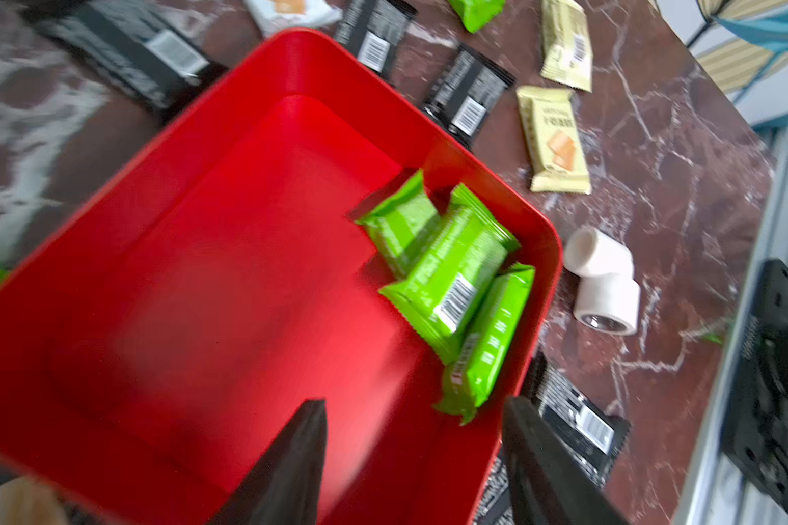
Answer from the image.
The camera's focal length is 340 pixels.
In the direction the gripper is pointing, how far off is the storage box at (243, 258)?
About 9.3 centimetres.

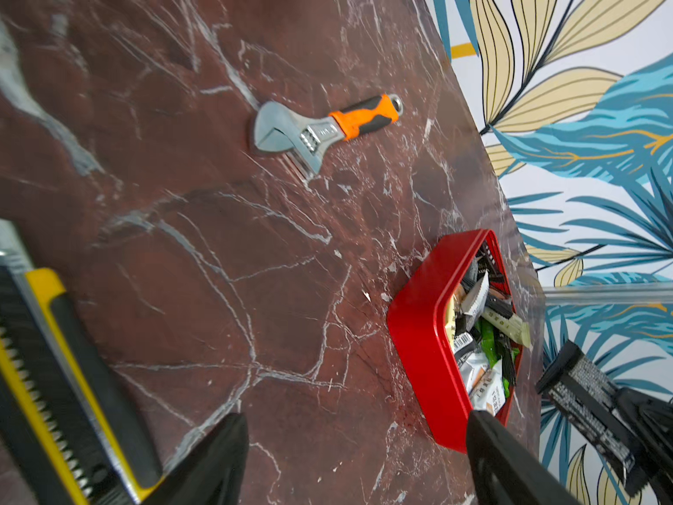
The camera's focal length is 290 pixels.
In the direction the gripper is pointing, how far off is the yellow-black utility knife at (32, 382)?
About 1.6 centimetres.

